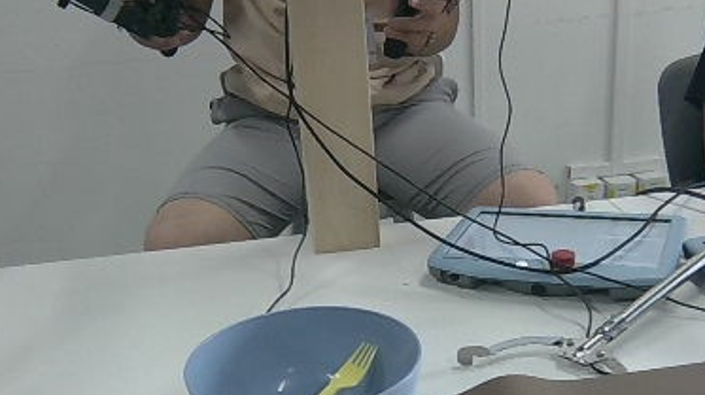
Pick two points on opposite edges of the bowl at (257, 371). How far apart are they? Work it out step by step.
Actual span ≈ 19.7 cm
Opposite edges: (183, 378), (417, 345)
Apparent span = √((417 − 183)² + (378 − 345)²) = 236 px
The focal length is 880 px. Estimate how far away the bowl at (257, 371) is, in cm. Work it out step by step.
Distance = focal length × actual span / apparent span = 880 × 19.7 / 236 = 73.5 cm
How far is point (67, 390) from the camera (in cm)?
85.3
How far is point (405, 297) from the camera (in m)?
1.026
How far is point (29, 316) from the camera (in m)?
1.008
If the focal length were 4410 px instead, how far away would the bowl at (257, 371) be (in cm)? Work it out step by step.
Distance = focal length × actual span / apparent span = 4410 × 19.7 / 236 = 368.1 cm
